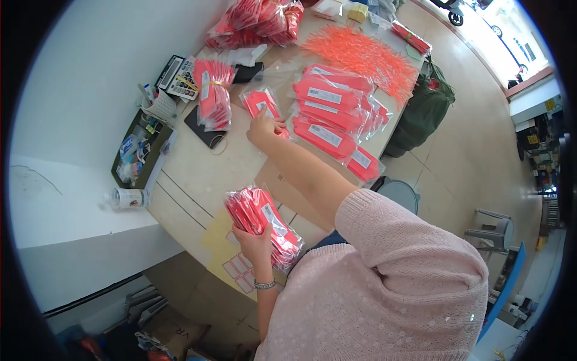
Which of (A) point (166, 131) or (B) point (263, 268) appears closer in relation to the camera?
(B) point (263, 268)

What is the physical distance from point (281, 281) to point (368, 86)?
2.060ft

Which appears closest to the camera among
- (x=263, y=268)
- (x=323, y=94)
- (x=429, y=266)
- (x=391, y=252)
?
(x=429, y=266)

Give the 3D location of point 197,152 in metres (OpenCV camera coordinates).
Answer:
(-0.298, -0.090, 0.528)

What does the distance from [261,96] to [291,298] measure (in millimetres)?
526

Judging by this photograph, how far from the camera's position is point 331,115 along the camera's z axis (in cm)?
49.1

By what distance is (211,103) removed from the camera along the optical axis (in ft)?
1.401

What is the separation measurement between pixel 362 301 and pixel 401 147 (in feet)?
3.716

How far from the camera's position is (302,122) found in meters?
0.512

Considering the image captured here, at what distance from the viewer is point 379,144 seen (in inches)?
20.14

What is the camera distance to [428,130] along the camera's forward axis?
788 mm

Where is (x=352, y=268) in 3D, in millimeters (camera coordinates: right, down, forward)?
(86, 123, 228)

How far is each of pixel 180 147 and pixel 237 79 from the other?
292 millimetres

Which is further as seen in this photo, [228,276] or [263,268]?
[228,276]

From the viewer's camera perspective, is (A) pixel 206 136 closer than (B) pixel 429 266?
No

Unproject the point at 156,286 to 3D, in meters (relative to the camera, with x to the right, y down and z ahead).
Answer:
(-1.472, 1.143, 1.345)

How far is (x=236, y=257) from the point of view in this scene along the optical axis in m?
0.509

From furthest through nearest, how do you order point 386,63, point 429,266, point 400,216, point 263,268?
point 386,63 → point 263,268 → point 400,216 → point 429,266

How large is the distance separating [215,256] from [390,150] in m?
1.198

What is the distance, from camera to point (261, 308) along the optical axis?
338 millimetres

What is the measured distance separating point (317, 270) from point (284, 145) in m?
0.256

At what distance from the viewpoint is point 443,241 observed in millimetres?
129

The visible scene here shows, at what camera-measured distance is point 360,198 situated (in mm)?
218
